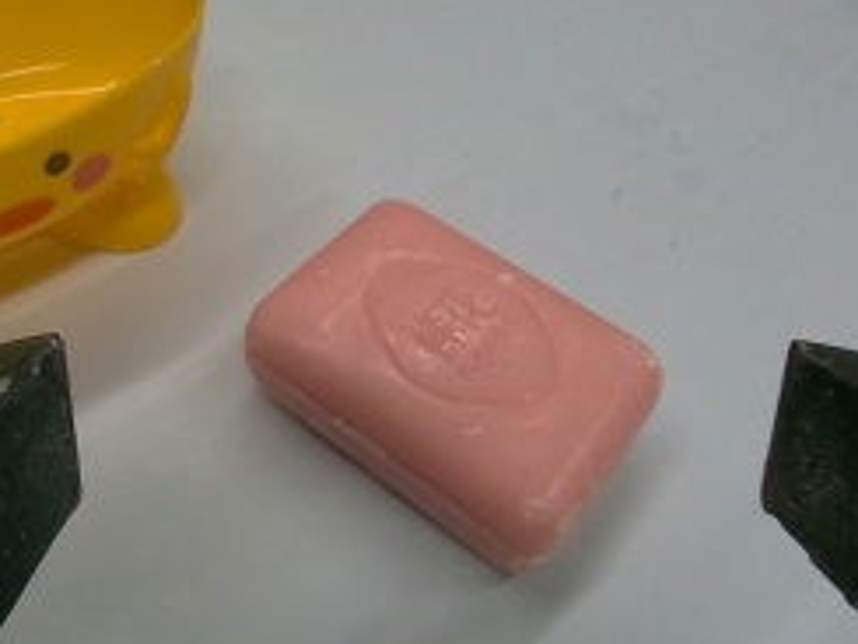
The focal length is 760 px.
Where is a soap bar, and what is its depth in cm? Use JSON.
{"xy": [439, 362], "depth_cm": 15.0}
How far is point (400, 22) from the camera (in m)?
0.265
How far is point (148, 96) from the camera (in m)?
0.158
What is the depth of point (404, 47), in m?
0.257
